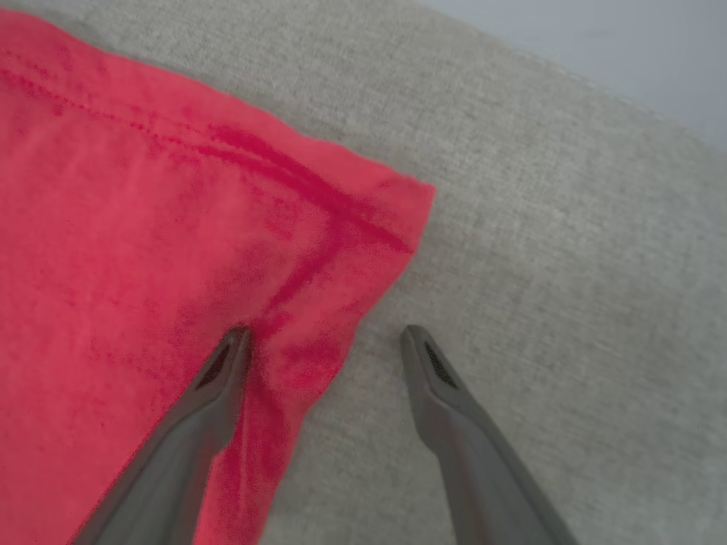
In the real scene, the point at x=452, y=57 and the point at x=493, y=104 are separated by 2.1 cm, point to point.
The distance from the camera to the point at x=263, y=193 is 11.0 cm.
In this image, the depth of the point at x=576, y=461 is roughly 11.6 cm.
